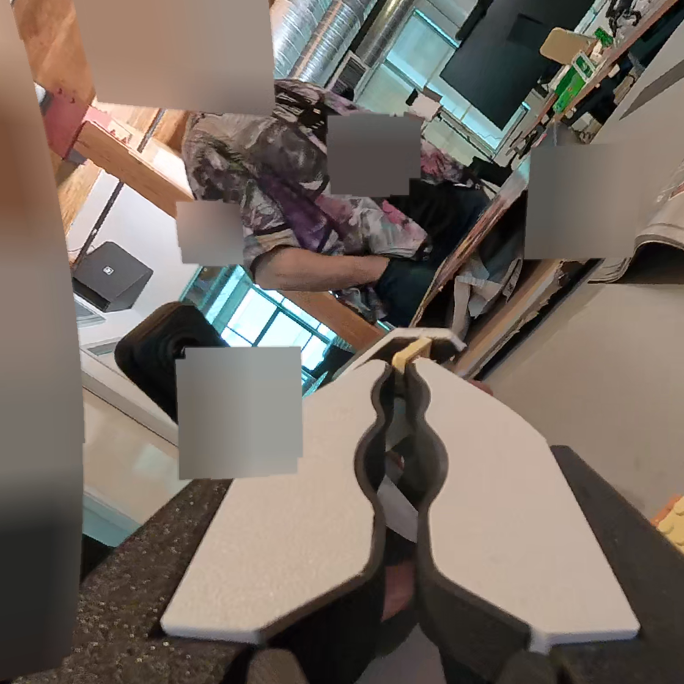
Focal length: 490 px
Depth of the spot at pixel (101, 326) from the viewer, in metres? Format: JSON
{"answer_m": 3.874}
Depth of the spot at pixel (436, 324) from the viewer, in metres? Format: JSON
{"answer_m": 0.647}
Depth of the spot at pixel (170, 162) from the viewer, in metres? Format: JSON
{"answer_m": 3.718}
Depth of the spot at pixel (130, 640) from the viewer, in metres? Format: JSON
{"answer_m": 0.062}
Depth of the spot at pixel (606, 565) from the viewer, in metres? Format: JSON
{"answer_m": 0.065}
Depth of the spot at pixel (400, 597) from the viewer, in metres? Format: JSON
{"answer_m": 0.251}
